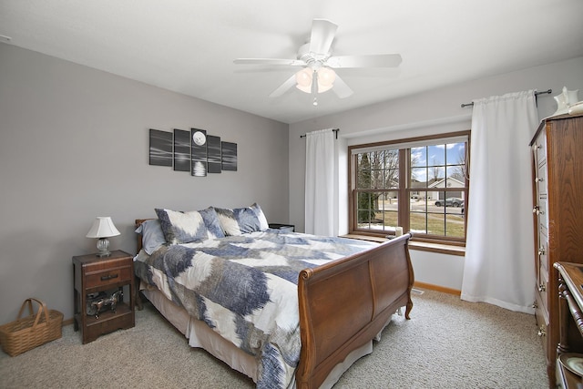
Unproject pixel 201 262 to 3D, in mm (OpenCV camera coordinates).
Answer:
(-730, 555, 2158)

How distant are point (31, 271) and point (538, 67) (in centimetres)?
526

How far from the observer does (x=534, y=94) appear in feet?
8.73

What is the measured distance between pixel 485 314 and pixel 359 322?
5.78ft

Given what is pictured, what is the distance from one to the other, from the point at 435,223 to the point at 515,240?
1.00 m

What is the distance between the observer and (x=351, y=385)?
174 centimetres

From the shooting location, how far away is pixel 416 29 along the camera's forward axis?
211 centimetres

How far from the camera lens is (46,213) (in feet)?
8.11

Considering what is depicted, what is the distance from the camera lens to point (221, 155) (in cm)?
387

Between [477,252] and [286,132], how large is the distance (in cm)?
345

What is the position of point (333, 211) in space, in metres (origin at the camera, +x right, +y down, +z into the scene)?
(0.69, 0.28, 4.30)

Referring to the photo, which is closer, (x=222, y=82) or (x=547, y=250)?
(x=547, y=250)

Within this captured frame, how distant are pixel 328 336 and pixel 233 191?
112 inches

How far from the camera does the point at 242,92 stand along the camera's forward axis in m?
3.40

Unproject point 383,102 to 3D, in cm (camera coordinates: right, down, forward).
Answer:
(130, -130, 376)

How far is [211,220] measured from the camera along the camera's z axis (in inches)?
122

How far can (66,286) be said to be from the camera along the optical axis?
8.50 feet

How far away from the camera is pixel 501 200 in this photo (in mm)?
2854

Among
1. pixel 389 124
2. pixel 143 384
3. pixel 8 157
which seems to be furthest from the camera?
pixel 389 124

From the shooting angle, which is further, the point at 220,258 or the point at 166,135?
the point at 166,135

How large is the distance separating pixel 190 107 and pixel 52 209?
1.89 meters

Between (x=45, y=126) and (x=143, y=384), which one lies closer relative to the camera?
(x=143, y=384)

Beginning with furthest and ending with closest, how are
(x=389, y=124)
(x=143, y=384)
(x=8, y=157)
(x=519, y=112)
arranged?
(x=389, y=124), (x=519, y=112), (x=8, y=157), (x=143, y=384)
